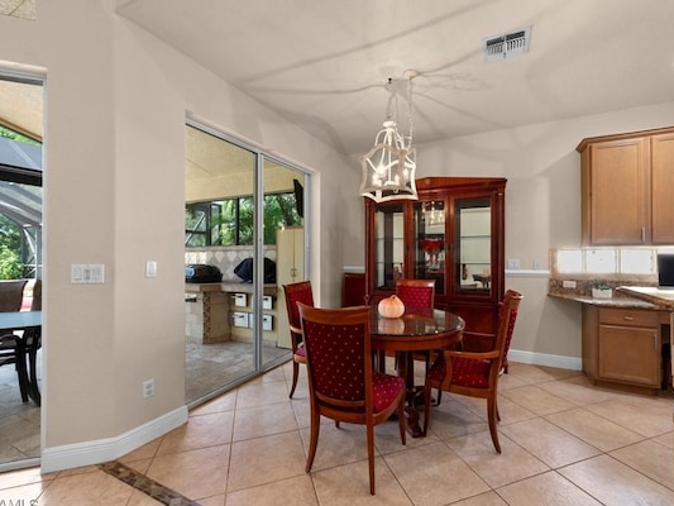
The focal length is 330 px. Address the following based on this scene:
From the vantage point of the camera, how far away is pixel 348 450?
6.99 feet

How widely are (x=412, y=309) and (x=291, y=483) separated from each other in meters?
1.59

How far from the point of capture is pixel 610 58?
7.81 feet

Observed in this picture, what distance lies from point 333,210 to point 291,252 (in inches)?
35.0

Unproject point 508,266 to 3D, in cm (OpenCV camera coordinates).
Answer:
(208, 16, 379)

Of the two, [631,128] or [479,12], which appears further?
[631,128]

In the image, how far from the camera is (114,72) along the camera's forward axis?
2.10m

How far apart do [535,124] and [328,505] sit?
13.5 ft

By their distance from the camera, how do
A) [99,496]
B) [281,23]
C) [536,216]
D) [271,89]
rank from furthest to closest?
[536,216]
[271,89]
[281,23]
[99,496]

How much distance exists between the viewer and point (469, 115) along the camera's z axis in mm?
3462

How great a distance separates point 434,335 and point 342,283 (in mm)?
2856

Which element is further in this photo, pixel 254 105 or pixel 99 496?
pixel 254 105

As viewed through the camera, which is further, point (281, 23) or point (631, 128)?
point (631, 128)

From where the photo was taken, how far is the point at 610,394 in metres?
2.84

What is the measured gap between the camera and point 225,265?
11.5ft

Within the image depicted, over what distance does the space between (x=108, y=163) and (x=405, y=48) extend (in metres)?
2.15

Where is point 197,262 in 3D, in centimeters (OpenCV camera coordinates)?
(-135, 9, 329)

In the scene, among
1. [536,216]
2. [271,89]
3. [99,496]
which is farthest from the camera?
[536,216]

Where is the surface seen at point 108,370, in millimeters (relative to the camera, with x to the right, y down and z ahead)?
(-1402, 721, 2104)

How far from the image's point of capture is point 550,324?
3593 mm

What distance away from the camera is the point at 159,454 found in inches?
84.4

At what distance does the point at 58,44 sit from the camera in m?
2.01

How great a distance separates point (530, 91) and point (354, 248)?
2.87 meters
